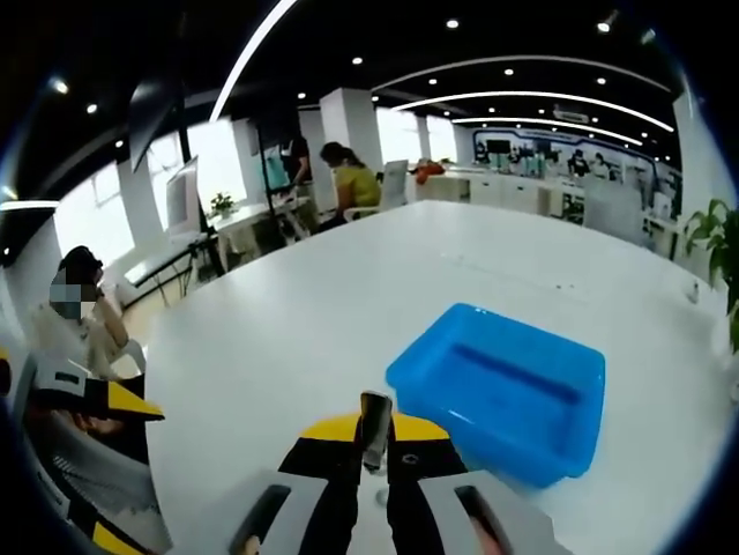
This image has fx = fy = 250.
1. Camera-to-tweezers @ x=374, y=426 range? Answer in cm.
About 9.2cm from the camera.
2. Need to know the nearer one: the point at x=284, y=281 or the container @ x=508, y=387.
Pretty sure it's the container @ x=508, y=387.
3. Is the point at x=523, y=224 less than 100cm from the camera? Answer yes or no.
yes
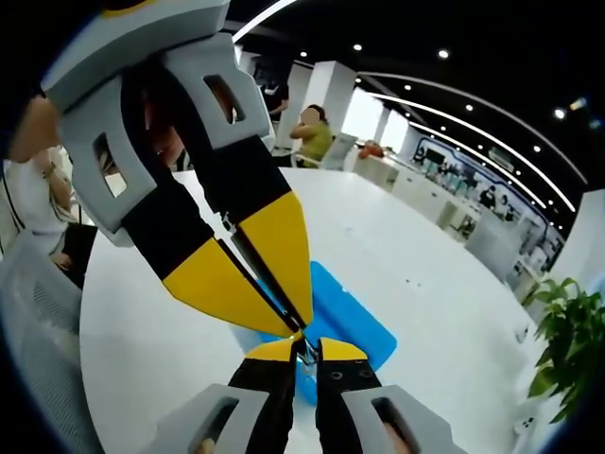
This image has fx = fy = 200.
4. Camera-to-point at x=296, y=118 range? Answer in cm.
About 363.3cm from the camera.
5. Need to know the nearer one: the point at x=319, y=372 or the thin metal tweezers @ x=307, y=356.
Pretty sure it's the point at x=319, y=372.
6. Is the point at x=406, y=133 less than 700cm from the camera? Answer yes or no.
yes
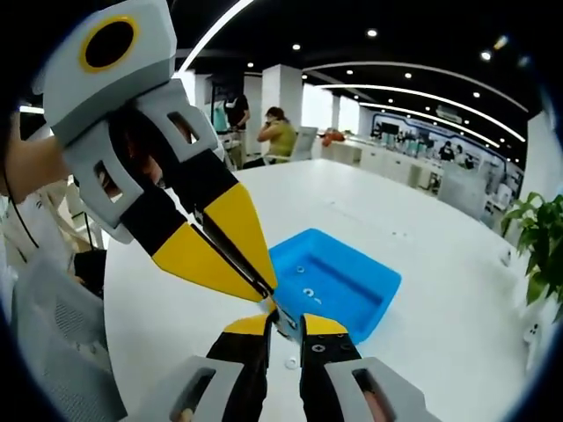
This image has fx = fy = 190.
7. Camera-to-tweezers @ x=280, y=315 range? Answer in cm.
About 9.2cm from the camera.
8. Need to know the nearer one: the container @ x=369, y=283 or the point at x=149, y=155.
Pretty sure it's the point at x=149, y=155.
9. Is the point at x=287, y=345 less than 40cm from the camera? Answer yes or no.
yes
